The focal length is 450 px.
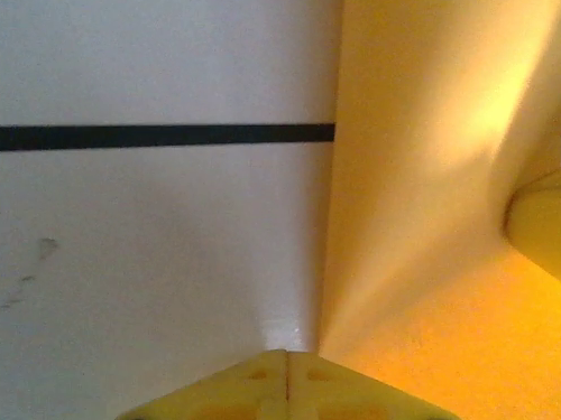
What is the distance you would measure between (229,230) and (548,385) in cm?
11.8

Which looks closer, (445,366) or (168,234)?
(168,234)

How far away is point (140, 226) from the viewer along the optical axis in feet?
0.260

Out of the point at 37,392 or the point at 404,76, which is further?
the point at 404,76

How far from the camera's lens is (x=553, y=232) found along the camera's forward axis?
0.383 ft

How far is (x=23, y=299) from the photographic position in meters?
0.072

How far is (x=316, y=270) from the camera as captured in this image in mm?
100

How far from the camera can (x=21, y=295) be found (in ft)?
0.235

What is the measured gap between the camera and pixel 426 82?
101mm

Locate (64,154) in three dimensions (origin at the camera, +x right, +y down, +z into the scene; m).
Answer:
(-0.035, -0.009, 0.071)

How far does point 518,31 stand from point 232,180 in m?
0.086

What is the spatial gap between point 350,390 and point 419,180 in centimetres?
5.4

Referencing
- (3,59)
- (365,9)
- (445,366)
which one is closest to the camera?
(3,59)

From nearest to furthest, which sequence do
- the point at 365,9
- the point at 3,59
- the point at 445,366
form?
the point at 3,59 → the point at 365,9 → the point at 445,366

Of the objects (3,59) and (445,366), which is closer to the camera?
(3,59)

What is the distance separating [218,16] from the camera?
79 mm

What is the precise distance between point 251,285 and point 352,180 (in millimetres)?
32

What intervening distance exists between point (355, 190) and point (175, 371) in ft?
0.175

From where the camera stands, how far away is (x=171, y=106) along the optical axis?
78mm

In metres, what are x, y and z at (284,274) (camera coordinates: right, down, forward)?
(0.001, 0.014, 0.096)

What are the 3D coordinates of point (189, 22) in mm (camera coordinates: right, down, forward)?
(-16, -33, 77)

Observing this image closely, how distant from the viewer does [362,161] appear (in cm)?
9.8

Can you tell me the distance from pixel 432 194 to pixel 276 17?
56mm
